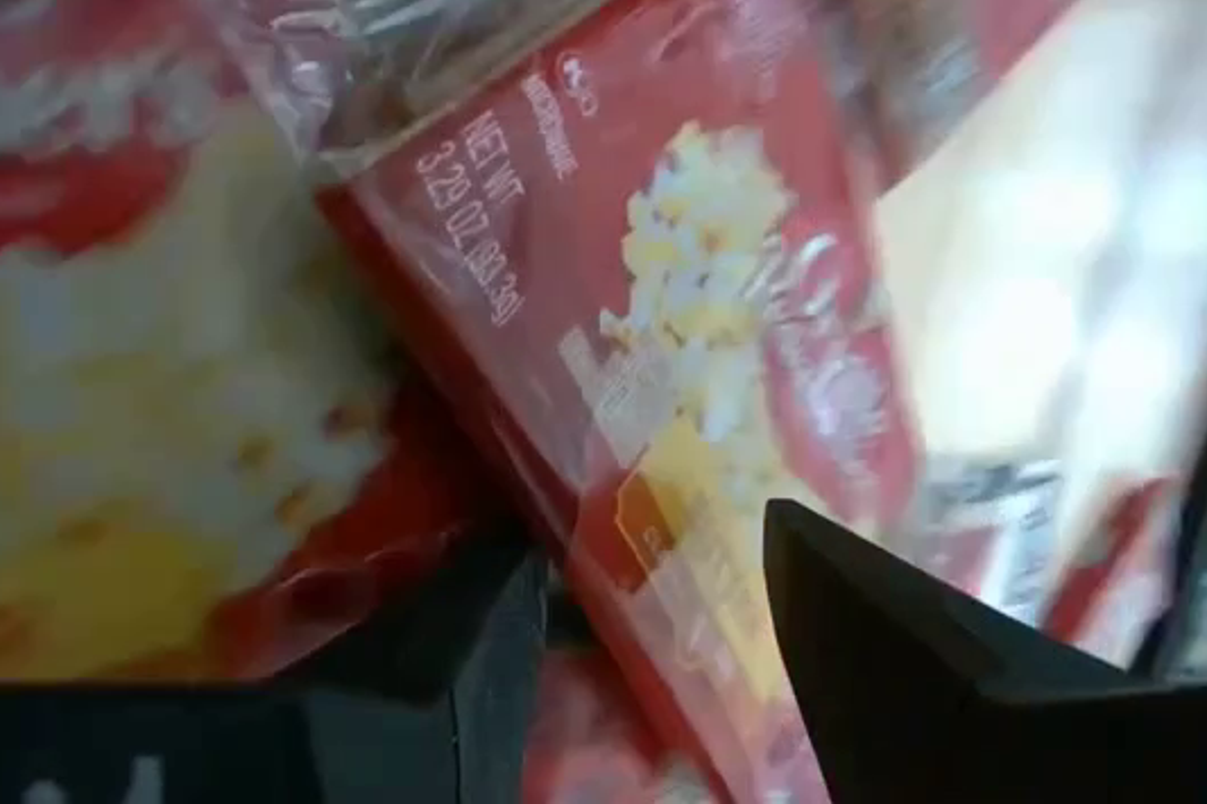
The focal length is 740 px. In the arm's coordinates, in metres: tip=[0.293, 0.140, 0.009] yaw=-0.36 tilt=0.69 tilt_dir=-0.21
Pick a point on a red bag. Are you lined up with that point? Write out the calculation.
Red bag: pixel (669, 329)
Going straight down, the gripper lands at: (666, 526)
Error right in the image: about -0.003 m
Error up in the image: about 0.030 m
Image right, in the arm's axes = (cos(yaw), sin(yaw)) = (cos(-0.36), sin(-0.36)) = (0.936, -0.352)
Image up, in the arm's axes = (-sin(yaw), cos(yaw)) = (0.352, 0.936)
Move = error right * image right + error up * image up = -0.003 * (0.936, -0.352) + 0.030 * (0.352, 0.936) = (0.008, 0.029) m
Goal = tip + move = (0.293, 0.140) + (0.008, 0.029) = (0.301, 0.169) m
Distance to move = sqrt(0.008^2 + 0.029^2) = 0.030 m
Lined up (within 0.02 m)? 0.030 >= 0.02, so no
